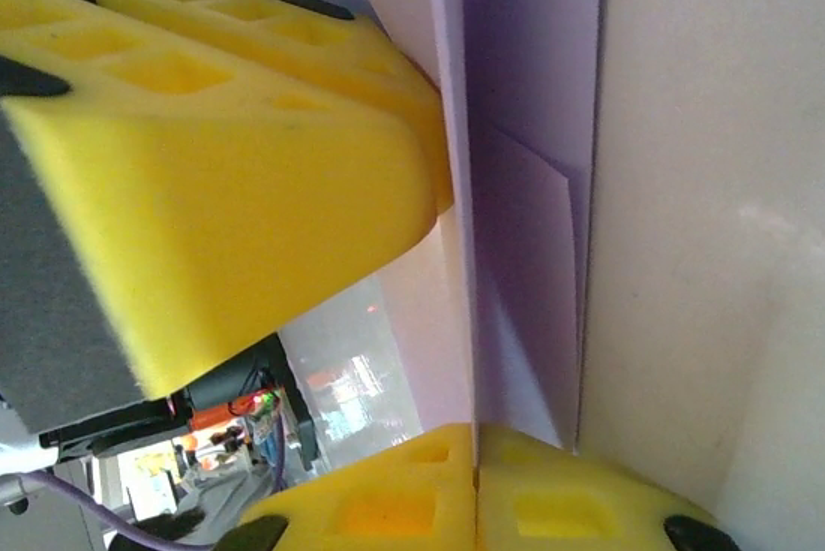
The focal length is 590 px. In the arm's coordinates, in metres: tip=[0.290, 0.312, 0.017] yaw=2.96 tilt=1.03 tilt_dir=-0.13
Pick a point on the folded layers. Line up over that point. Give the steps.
Folded layers: pixel (522, 150)
Where the gripper would land: (528, 429)
Error right in the image ≈ -0.003 m
Error up in the image ≈ 0.047 m
Image right, in the arm's axes = (cos(yaw), sin(yaw)) = (cos(2.96), sin(2.96)) = (-0.984, 0.181)
Image up, in the arm's axes = (-sin(yaw), cos(yaw)) = (-0.181, -0.984)
Move = error right * image right + error up * image up = -0.003 * (-0.984, 0.181) + 0.047 * (-0.181, -0.984) = (-0.006, -0.047) m
Goal = tip + move = (0.290, 0.312) + (-0.006, -0.047) = (0.284, 0.265) m
Length of the move = sqrt((-0.006)^2 + (-0.047)^2) = 0.047 m
Lined up before the move (within 0.02 m)? 0.047 >= 0.02, so no
